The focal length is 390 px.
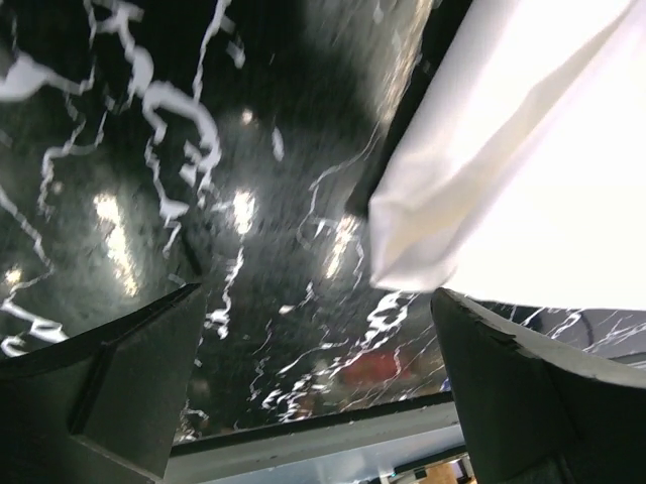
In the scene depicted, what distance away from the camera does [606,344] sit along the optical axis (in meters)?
0.409

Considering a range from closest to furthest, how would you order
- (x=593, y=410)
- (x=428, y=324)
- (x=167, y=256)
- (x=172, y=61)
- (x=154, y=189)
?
(x=593, y=410) → (x=172, y=61) → (x=154, y=189) → (x=167, y=256) → (x=428, y=324)

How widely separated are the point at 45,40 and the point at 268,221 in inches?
3.02

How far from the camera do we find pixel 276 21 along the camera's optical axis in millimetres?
87

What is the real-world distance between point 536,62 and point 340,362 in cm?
20.7

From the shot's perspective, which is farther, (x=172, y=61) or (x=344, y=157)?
(x=344, y=157)

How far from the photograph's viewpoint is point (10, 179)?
101mm

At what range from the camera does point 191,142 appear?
0.106m

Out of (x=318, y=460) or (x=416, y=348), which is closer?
(x=416, y=348)

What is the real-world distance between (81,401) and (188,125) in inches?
2.67

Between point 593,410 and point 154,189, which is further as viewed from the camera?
point 154,189

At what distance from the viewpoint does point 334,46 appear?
0.095 metres

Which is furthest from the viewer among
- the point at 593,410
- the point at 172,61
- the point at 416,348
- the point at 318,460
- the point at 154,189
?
the point at 318,460

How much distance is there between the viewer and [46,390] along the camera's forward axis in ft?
0.202

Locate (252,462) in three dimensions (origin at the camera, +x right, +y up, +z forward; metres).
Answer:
(-0.077, -0.232, 0.418)

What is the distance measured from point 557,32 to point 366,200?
7.2 cm

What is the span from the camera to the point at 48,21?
7.7 centimetres

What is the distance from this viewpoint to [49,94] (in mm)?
87

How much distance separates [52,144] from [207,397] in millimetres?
200

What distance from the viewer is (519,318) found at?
0.278 metres

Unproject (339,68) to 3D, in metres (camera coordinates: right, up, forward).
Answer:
(0.004, 0.045, 0.099)

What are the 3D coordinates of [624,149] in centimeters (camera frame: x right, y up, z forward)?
(10.5, 3.4, 13.6)

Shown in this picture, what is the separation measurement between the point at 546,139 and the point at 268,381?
0.692ft
